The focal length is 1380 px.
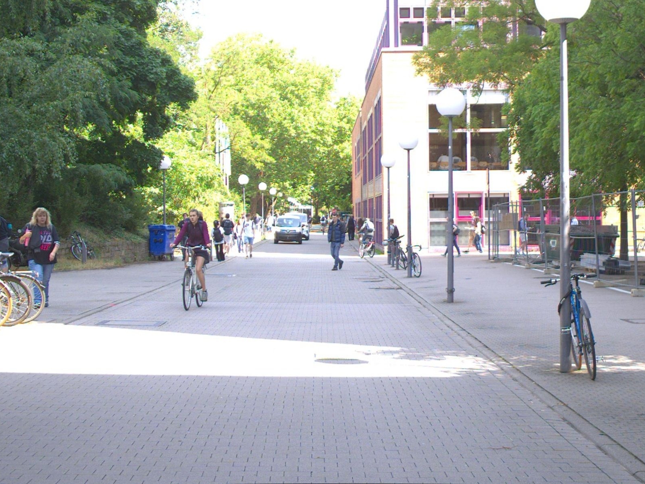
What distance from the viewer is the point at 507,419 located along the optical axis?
35.9ft

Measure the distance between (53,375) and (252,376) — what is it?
77.3 inches

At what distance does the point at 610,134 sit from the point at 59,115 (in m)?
14.5

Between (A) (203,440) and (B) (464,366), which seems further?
(B) (464,366)

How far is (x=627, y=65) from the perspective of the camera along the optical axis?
91.1 feet

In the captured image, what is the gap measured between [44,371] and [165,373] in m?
1.22

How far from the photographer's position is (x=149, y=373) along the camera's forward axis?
1401 cm

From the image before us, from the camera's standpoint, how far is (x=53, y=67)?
4121 centimetres

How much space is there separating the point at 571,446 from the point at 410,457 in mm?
1302

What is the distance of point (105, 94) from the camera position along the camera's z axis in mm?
37006

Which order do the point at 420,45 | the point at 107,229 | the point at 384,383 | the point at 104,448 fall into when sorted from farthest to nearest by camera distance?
the point at 420,45 → the point at 107,229 → the point at 384,383 → the point at 104,448

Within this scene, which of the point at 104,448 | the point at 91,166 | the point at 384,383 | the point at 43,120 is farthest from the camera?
the point at 91,166

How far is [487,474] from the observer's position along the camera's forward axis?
8600mm

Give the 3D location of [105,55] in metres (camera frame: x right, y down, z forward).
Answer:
(-6.61, -5.67, 42.21)

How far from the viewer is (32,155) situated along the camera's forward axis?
34368mm

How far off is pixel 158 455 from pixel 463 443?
7.03 feet

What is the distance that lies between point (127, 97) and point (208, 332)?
25.2 m

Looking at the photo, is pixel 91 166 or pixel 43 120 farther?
pixel 91 166

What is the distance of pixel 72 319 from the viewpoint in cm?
2087

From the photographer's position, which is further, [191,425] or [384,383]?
[384,383]

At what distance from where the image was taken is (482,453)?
30.6 ft

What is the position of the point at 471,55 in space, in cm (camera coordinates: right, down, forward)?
(464, -578, 4307)

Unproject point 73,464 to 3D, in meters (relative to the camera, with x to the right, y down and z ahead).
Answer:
(-1.59, 1.42, 8.88)
